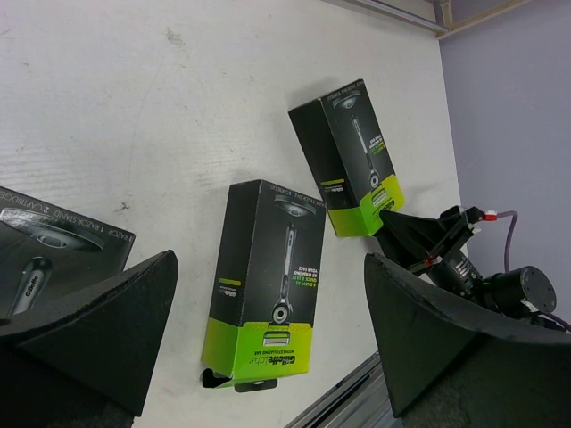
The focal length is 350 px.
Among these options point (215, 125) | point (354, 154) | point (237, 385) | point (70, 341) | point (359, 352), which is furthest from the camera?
point (359, 352)

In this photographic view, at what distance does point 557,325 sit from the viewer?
0.402 meters

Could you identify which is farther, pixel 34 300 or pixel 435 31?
pixel 435 31

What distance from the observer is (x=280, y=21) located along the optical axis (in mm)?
432

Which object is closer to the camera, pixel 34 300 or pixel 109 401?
pixel 109 401

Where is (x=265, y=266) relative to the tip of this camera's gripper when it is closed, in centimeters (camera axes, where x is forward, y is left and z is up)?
(18.4, 1.2, -2.8)

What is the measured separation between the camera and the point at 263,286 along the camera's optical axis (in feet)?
1.084

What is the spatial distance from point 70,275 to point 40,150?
0.347ft

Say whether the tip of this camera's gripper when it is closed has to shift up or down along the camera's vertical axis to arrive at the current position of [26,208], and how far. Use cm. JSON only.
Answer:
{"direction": "up", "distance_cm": 2.3}

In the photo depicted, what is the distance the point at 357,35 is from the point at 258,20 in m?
0.200

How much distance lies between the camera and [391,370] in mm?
113

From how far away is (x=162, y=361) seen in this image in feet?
1.045

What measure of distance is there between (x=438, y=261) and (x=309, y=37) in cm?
33.5

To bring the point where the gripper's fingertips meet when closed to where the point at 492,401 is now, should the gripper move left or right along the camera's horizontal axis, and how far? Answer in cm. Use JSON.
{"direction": "right", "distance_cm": 4.2}

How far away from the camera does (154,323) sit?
0.407 feet

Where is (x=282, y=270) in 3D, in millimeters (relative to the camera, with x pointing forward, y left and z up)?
(347, 1, -52)

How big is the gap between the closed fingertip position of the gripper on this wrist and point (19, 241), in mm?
165

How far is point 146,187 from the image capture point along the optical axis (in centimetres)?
31.5

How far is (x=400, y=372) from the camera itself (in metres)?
0.105

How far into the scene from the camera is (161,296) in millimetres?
130

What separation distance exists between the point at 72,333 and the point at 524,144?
853 millimetres

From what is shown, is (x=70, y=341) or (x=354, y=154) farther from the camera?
(x=354, y=154)

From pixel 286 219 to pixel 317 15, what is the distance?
12.18 inches

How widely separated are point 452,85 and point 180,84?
0.674 meters

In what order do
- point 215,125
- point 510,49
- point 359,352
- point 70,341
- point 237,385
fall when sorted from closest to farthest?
point 70,341, point 237,385, point 215,125, point 359,352, point 510,49

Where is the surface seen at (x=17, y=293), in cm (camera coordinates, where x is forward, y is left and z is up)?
(20.8, 16.0, -4.5)

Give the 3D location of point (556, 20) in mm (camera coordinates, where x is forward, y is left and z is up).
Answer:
(635, -497, 360)
